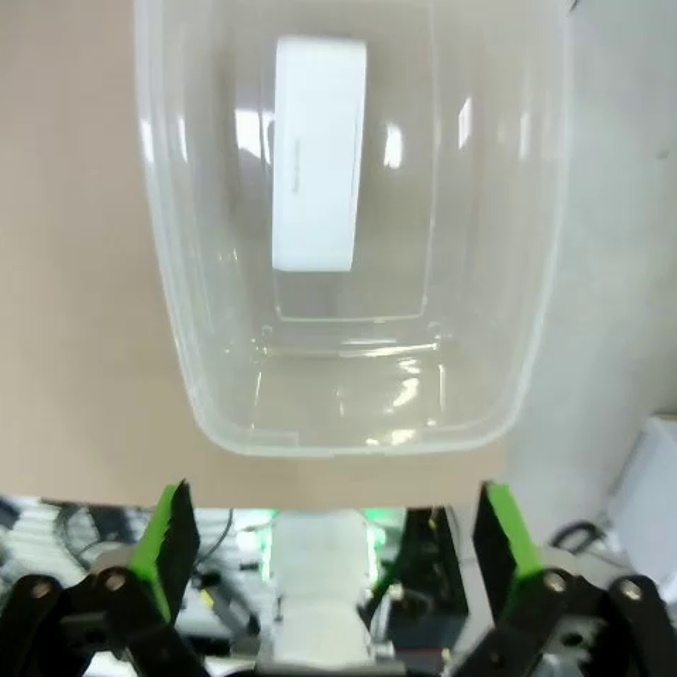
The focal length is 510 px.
From the image, the width of the bare clock at (318, 147) is estimated at 4.7 cm.
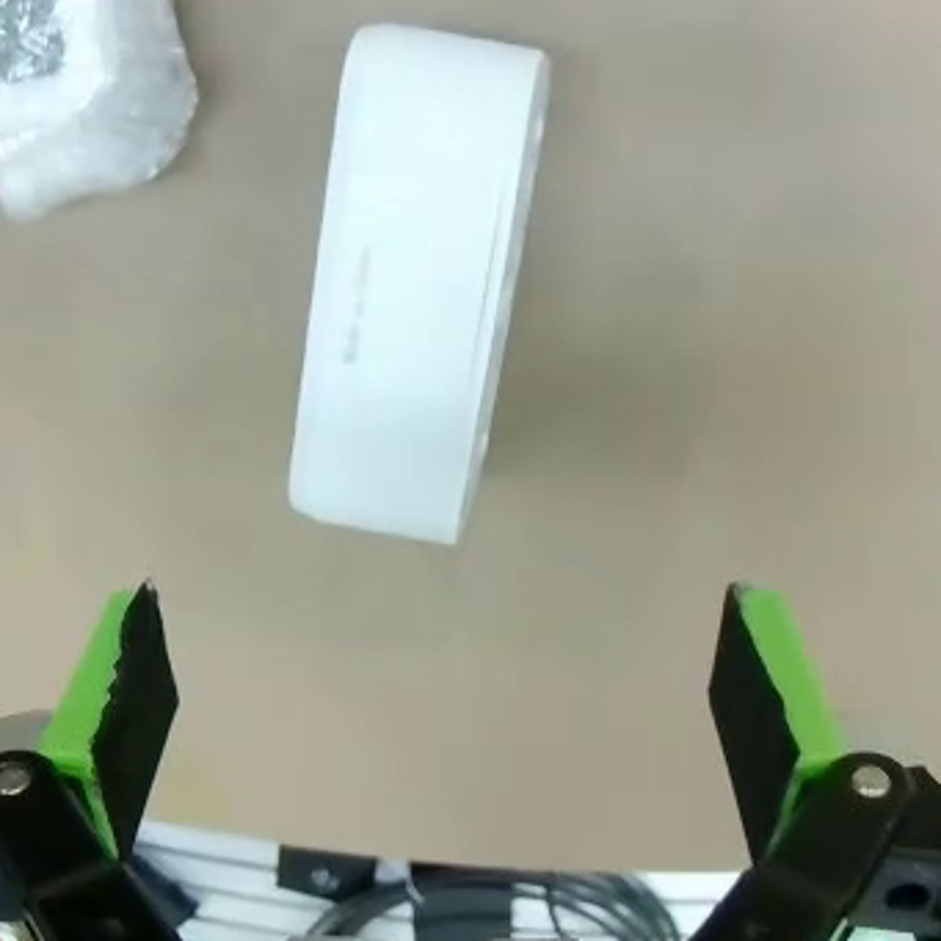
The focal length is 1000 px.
From the image, the width of the bare white clock at (418, 277) is estimated at 4.9 cm.
